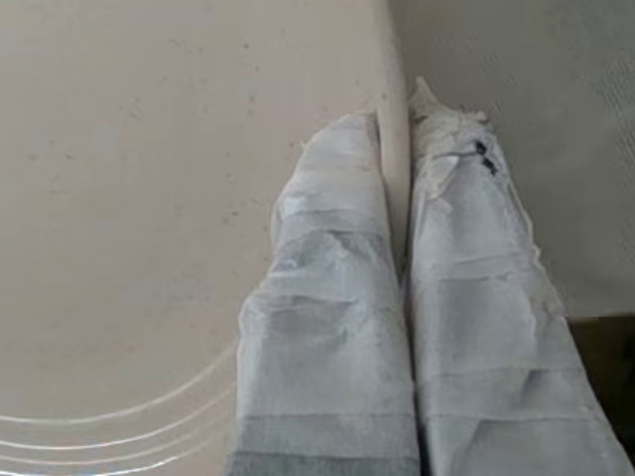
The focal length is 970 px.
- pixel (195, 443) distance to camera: 17.9 centimetres
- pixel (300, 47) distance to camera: 14.1 centimetres
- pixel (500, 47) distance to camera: 14.7 centimetres
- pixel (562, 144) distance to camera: 15.6 centimetres
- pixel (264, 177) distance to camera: 15.7 centimetres
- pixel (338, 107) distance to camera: 14.1 centimetres
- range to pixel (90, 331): 19.1 centimetres
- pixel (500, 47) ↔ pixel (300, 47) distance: 3.1 centimetres
